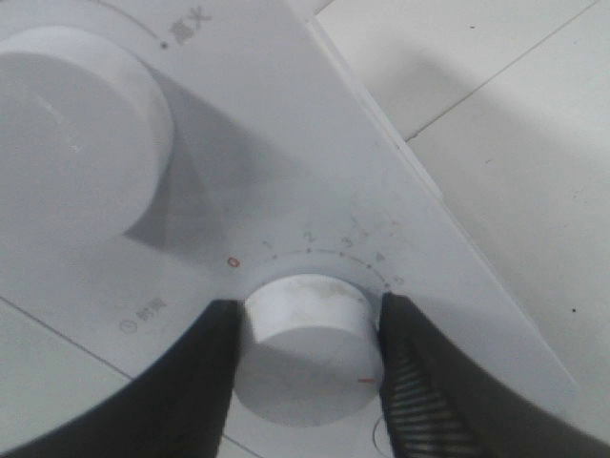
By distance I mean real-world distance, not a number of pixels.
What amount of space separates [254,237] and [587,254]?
171mm

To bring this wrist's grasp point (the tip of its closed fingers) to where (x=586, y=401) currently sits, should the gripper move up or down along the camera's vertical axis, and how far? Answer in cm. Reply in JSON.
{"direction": "down", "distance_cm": 3.8}

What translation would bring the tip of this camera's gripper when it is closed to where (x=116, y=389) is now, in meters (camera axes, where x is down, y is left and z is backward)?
(0.019, 0.053, -0.013)

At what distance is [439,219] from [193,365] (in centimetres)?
6.7

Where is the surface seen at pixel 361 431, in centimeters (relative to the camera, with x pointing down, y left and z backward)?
(6.8, -1.7, -14.8)

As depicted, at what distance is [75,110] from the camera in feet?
0.264

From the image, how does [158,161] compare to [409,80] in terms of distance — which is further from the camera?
[409,80]

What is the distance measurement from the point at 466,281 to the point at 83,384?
0.107 m

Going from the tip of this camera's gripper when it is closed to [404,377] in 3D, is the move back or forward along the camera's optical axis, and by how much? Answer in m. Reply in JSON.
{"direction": "back", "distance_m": 0.025}

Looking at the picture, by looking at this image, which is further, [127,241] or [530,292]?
[530,292]

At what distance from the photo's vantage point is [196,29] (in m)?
0.090

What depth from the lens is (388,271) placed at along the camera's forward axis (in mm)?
122

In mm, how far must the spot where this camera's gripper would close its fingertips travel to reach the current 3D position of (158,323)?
38

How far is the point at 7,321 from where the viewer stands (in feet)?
0.391

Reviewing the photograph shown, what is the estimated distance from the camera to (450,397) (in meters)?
0.075

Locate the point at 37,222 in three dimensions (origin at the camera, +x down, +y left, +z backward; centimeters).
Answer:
(0.2, 5.0, -9.0)

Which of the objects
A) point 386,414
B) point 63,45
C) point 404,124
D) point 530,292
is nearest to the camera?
point 63,45

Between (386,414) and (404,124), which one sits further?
(404,124)

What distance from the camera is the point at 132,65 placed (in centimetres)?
8.8

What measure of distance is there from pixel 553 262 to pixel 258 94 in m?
0.183

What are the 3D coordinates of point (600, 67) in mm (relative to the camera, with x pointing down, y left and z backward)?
(-88, -183, -297)

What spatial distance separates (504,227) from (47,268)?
0.723 ft

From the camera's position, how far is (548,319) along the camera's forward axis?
8.06 inches

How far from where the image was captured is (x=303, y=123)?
0.101m

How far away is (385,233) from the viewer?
0.117m

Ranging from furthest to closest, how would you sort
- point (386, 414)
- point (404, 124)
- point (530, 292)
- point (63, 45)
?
point (404, 124) → point (530, 292) → point (386, 414) → point (63, 45)

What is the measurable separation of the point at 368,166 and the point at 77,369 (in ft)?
0.308
